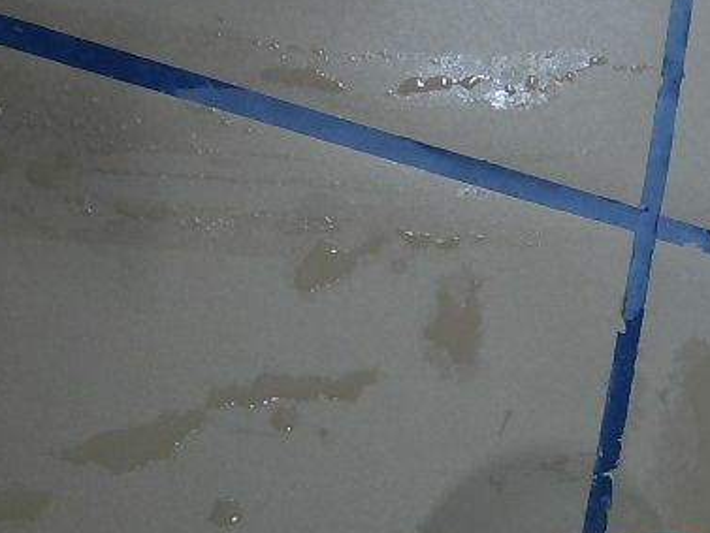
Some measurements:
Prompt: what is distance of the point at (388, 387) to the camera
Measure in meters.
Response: roughly 0.319 meters

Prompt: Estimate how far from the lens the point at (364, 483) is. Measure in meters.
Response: roughly 0.314 meters

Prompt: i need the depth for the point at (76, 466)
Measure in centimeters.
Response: roughly 28.4 centimeters

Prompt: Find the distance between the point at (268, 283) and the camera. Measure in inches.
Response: roughly 12.1 inches

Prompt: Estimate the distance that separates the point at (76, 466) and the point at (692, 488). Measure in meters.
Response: roughly 0.240 meters

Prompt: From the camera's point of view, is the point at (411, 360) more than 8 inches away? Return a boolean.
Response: true

